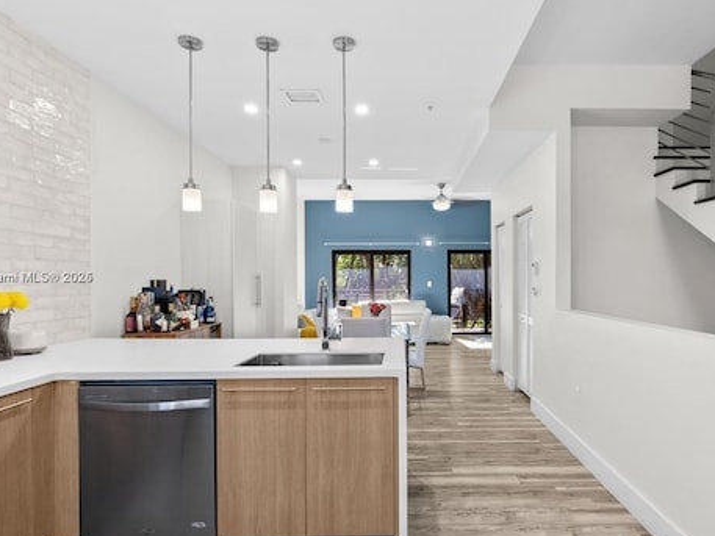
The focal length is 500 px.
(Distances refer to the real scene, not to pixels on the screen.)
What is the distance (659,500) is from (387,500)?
4.68 feet

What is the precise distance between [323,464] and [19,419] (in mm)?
1264

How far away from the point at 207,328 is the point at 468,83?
10.2 feet

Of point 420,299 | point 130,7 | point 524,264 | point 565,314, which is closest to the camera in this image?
point 130,7

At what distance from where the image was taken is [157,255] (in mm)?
4493

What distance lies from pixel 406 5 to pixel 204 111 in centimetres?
233

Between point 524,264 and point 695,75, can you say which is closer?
point 695,75

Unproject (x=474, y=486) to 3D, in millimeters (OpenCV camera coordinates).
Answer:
(748, 1386, 3086)

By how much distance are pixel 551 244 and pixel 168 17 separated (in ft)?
10.9

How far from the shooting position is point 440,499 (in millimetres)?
2928

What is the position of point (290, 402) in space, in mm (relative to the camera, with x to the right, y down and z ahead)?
(-299, 611, 2281)

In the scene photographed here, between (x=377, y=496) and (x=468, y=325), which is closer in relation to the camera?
(x=377, y=496)

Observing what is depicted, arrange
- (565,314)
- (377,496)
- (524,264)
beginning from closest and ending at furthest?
(377,496)
(565,314)
(524,264)

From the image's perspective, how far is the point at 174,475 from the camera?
232 cm

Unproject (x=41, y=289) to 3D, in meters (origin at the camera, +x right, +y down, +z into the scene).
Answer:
(-1.86, 0.13, 3.10)

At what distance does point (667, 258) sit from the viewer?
438 centimetres

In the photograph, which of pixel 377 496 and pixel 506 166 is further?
pixel 506 166

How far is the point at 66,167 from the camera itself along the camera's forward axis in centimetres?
332

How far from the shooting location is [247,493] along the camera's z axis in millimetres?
2291

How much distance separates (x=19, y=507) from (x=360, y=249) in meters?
9.70

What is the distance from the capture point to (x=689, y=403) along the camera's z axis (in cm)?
217

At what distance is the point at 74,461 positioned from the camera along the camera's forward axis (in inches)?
92.3

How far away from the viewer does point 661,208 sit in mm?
4350
